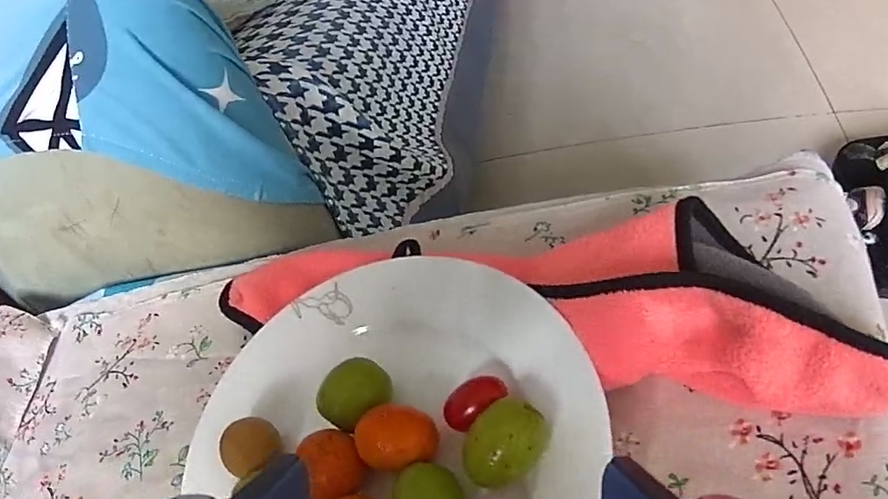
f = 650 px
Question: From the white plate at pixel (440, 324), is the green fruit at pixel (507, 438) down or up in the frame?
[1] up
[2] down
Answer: 2

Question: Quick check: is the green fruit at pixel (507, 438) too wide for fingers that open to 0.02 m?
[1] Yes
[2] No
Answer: 1

